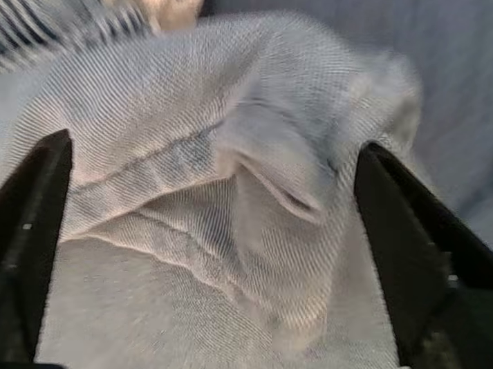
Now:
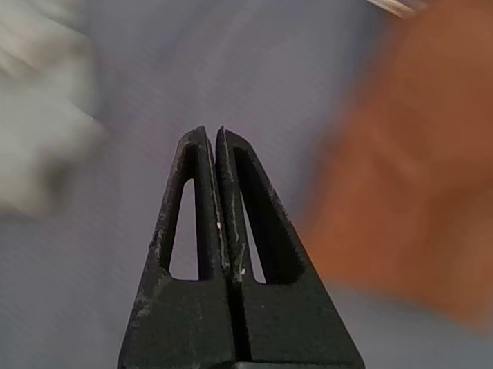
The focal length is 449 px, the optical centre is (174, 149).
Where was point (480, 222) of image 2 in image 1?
out of view
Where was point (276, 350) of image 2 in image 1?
on the gripper
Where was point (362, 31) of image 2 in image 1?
out of view
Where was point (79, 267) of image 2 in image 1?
out of view
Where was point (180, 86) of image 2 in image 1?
out of view
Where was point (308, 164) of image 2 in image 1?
out of view
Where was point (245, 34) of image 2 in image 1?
out of view
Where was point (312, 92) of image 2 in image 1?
out of view
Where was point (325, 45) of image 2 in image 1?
out of view
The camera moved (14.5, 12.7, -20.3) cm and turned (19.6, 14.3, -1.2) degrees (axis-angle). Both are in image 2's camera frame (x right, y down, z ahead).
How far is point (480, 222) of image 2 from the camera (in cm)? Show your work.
In image 1: out of view, so can't triangulate
Estimated depth ≈ 30.9 cm
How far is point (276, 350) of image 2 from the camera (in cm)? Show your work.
In image 1: it moves with the camera, so can't triangulate
Estimated depth ≈ 7.2 cm
